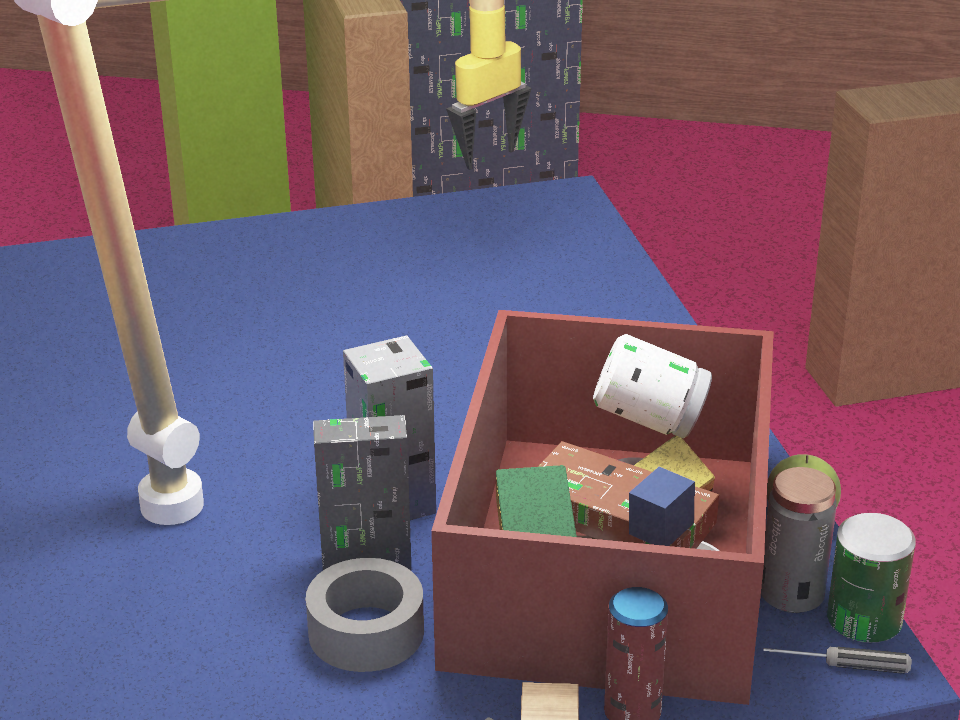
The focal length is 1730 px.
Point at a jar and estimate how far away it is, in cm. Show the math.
Pixel: (652, 387)
Edges: (603, 367), (702, 407)
Apparent span = sqrt((702 - 603)^2 + (407 - 367)^2) = 107 px
Actual span: about 11.0 cm
Distance from the camera = focal length * actual span / apparent span = 1730 * 11.0 / 107 = 177.9 cm
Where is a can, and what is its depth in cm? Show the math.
Pixel: (635, 654)
Edges: (607, 652), (664, 655)
Apparent span = sqrt((664 - 607)^2 + (655 - 652)^2) = 57 px
Actual span: about 5.1 cm
Distance from the camera = focal length * actual span / apparent span = 1730 * 5.1 / 57 = 154.8 cm
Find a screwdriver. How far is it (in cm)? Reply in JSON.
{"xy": [860, 659], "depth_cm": 165.8}
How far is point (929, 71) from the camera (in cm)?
445.7
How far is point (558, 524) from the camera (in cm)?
164.9
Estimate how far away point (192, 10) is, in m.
3.117
